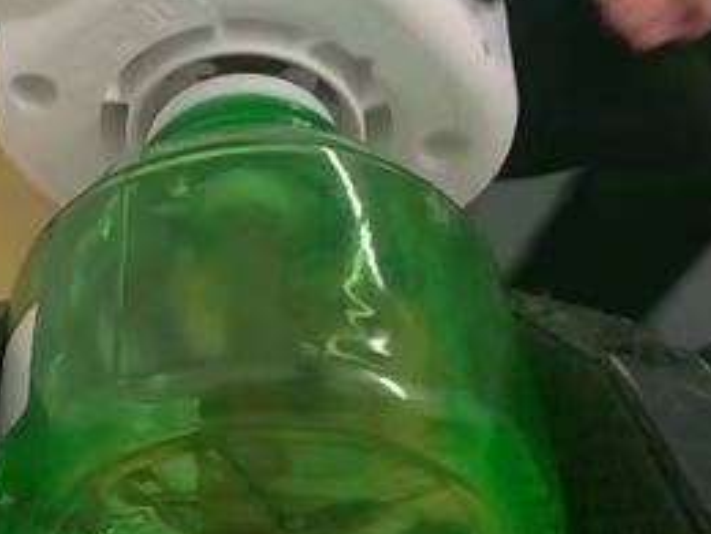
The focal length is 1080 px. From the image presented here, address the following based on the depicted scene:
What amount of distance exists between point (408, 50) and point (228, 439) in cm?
4.8

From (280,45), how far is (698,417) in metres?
0.049

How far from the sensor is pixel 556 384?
0.269 feet

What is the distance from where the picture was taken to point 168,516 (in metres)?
0.074

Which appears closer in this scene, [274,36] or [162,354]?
[162,354]

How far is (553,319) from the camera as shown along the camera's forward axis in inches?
3.38

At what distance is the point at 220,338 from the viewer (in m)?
0.070

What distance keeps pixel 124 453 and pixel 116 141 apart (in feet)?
0.158

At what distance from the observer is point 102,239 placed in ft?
0.259

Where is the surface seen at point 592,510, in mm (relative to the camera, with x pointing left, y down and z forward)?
(-16, 16, 78)

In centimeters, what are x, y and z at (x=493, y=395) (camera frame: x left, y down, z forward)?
(-0.9, 0.9, 7.6)

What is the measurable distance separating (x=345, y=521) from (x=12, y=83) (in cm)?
5.7

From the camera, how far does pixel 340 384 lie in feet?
0.225

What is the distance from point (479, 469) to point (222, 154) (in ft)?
0.095

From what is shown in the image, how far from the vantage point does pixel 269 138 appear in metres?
0.083

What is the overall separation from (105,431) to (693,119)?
3.350ft

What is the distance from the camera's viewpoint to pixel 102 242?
0.079 meters

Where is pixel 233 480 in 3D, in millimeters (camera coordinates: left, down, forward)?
(8, 14, 72)

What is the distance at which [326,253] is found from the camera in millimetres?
75
